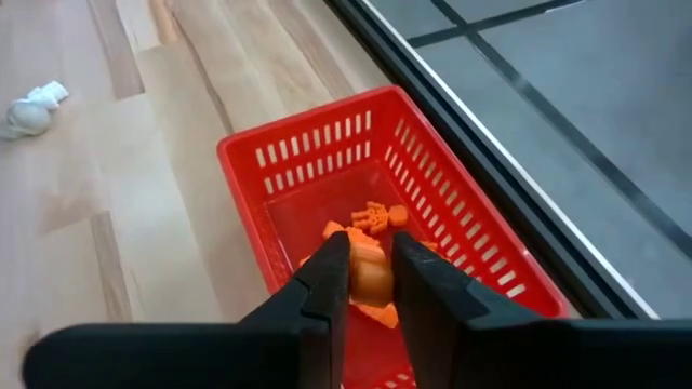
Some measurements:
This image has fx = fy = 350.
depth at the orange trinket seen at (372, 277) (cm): 9.6
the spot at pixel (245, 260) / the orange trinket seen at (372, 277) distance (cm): 13.6
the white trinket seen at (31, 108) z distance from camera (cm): 24.5
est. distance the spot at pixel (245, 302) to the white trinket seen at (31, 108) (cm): 20.8
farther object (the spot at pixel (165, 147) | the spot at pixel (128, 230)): spot at pixel (165, 147)
